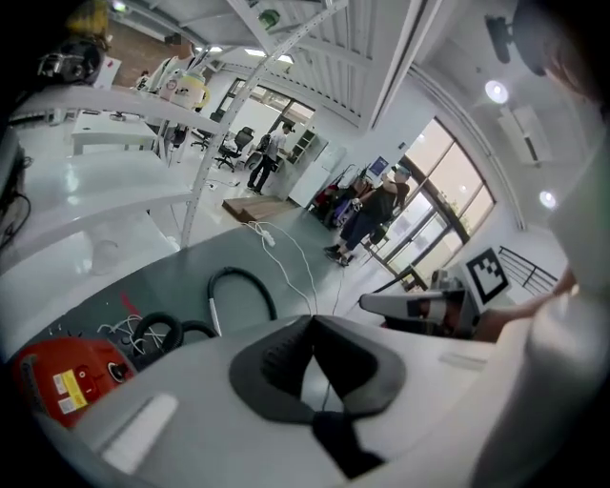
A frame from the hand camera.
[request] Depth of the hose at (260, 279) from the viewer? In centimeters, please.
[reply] 99.6 cm
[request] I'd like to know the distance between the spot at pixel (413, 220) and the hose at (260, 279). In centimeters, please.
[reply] 441.1 cm
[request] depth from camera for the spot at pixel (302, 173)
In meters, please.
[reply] 3.184 m
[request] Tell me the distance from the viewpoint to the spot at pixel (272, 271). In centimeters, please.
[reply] 113.8 cm
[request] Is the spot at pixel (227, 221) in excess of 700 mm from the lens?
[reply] yes
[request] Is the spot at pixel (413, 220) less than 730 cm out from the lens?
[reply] yes
